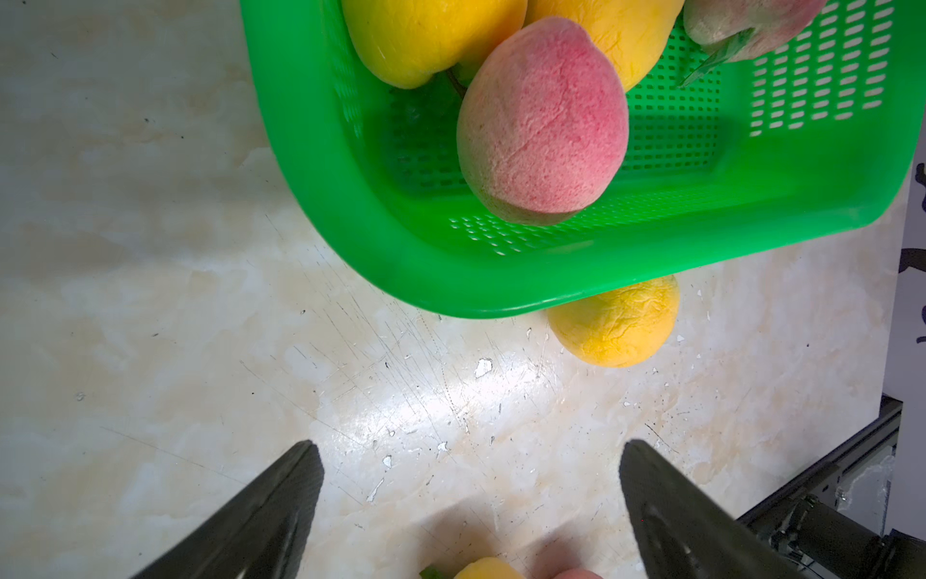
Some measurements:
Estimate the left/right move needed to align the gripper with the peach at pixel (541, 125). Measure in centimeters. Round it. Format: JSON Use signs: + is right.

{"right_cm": 3}

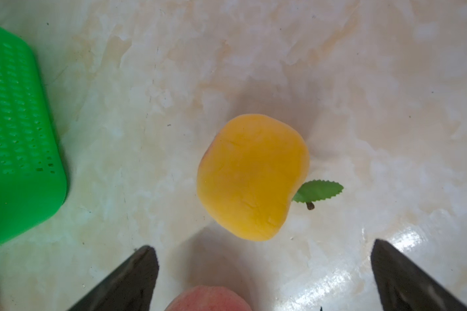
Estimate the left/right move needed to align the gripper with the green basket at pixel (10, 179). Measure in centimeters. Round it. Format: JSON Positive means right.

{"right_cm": -21}

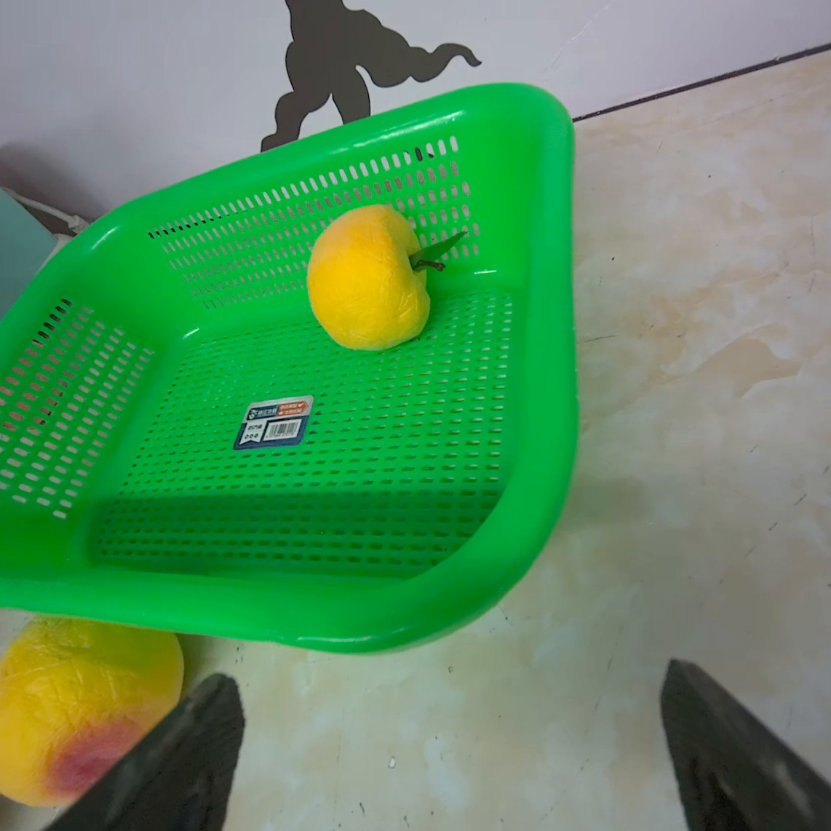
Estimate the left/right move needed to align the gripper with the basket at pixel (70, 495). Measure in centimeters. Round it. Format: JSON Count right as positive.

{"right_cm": -26}

